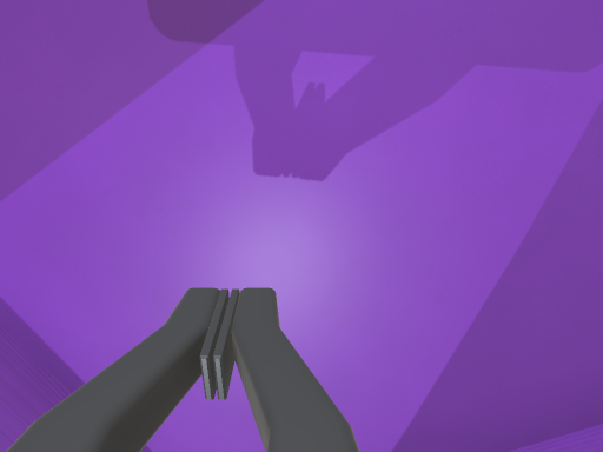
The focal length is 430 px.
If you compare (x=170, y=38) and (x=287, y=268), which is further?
(x=287, y=268)

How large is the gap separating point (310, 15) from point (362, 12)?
16mm

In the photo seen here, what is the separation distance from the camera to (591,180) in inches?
5.56

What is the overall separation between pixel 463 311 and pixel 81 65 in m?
0.166

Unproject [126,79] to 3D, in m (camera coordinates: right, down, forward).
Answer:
(-0.060, -0.050, 0.146)

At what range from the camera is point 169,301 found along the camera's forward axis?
0.597 ft

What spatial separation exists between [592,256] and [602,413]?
0.077 m

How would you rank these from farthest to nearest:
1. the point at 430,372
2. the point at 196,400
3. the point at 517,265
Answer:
1. the point at 196,400
2. the point at 430,372
3. the point at 517,265

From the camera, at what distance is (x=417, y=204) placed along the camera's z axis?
152mm

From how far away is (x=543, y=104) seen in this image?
5.26 inches

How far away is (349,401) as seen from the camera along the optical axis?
0.192 metres

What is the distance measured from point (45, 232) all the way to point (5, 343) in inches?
2.49

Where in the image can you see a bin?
(318, 195)

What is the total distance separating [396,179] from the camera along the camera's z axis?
14.9 cm

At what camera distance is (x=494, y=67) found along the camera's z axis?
131 mm

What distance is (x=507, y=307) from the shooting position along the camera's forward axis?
0.164m

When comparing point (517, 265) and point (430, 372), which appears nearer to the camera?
point (517, 265)

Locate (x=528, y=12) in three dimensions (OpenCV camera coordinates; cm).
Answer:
(6.6, -6.2, 12.4)
